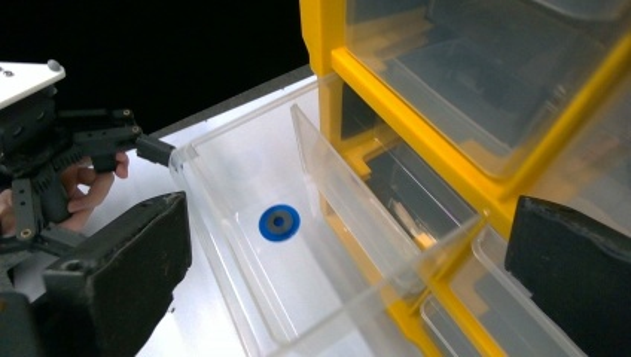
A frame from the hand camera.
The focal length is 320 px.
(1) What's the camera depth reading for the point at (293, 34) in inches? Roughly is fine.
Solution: 40 inches
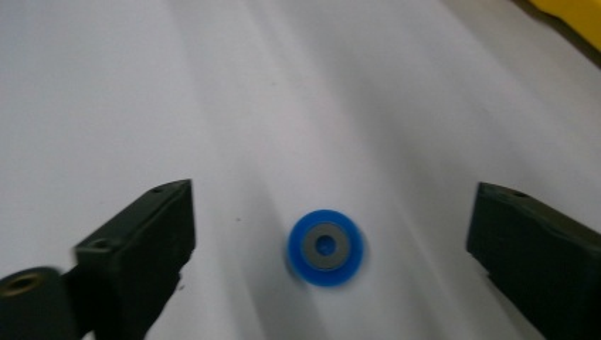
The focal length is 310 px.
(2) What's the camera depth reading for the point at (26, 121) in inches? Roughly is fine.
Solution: 6 inches
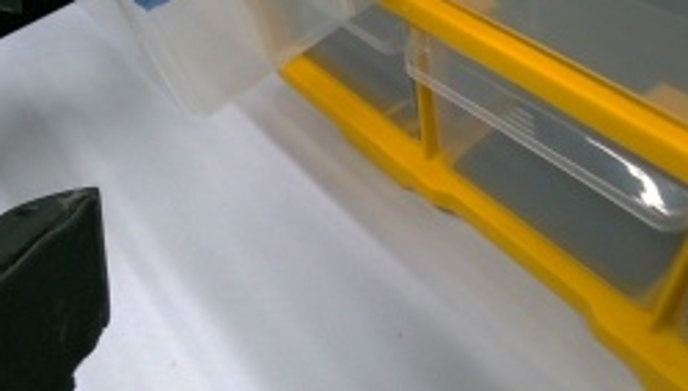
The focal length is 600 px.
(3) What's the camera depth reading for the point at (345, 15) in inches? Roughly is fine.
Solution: 8 inches
